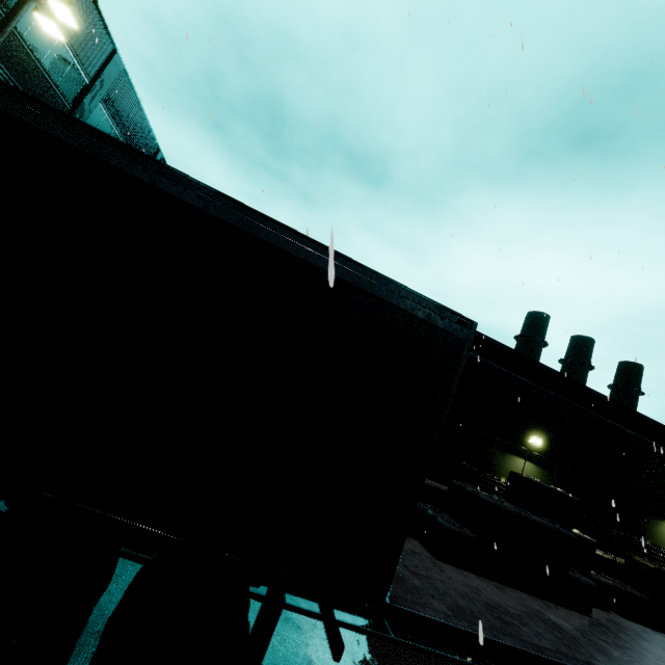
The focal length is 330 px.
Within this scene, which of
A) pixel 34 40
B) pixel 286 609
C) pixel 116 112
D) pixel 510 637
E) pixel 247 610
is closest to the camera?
pixel 247 610

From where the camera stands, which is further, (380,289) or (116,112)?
(116,112)

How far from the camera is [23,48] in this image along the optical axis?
13.4m

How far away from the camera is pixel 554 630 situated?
704 centimetres

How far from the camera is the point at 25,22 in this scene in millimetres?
13148

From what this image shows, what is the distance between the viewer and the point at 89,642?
2.95 meters

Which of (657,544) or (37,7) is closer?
(37,7)

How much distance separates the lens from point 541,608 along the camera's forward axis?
806 cm

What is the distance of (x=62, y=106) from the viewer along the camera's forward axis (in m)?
16.2

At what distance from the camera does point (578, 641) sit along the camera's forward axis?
697 cm

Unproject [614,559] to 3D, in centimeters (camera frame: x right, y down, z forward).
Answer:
(1023, 823, 1205)

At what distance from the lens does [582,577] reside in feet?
30.8

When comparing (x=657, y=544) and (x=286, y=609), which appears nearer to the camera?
(x=286, y=609)

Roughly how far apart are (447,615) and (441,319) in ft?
17.9

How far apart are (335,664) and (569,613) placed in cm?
839

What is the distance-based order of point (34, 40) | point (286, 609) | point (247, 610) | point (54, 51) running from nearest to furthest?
point (247, 610) → point (286, 609) → point (34, 40) → point (54, 51)

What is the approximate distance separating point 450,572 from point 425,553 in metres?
0.72

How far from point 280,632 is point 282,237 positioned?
15.2 ft

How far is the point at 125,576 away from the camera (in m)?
3.88

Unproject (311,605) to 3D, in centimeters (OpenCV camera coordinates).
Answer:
(-30, 385, 469)

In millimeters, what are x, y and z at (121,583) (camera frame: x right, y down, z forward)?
(-2381, 2826, 3744)

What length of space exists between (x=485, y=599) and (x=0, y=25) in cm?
1894

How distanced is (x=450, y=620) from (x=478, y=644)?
0.55m
